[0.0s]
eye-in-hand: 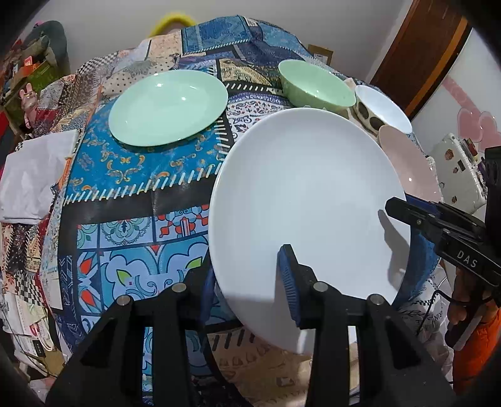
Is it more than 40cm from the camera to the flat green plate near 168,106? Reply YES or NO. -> NO
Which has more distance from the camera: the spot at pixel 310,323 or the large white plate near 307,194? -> the large white plate near 307,194
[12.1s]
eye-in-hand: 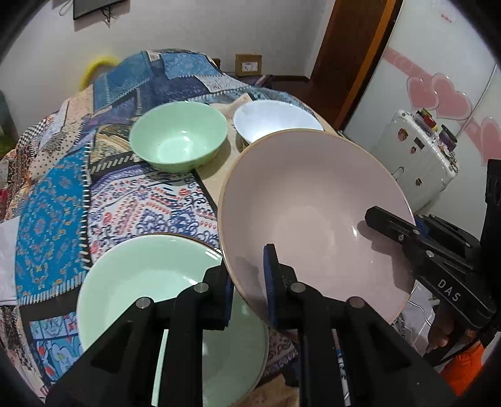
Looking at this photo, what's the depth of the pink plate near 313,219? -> 15.9cm
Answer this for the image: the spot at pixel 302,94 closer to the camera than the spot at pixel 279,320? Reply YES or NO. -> NO
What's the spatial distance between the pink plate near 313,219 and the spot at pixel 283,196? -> 3.4cm
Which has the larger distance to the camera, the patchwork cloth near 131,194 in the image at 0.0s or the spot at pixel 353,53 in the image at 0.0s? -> the spot at pixel 353,53 in the image at 0.0s
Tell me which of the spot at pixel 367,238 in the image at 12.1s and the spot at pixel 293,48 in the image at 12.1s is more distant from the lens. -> the spot at pixel 293,48 in the image at 12.1s
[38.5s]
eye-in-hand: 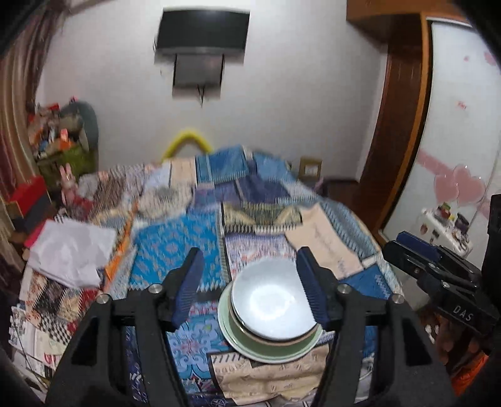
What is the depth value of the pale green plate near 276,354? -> 22.9cm
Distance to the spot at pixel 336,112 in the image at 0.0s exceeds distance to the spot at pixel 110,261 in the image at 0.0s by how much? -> 11.8cm
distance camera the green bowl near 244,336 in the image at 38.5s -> 24.6cm
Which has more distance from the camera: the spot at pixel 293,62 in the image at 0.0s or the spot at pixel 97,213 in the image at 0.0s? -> the spot at pixel 293,62 in the image at 0.0s
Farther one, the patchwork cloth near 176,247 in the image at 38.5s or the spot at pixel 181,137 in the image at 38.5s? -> the spot at pixel 181,137 in the image at 38.5s
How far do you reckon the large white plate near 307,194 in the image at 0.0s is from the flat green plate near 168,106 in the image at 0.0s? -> 23.9cm
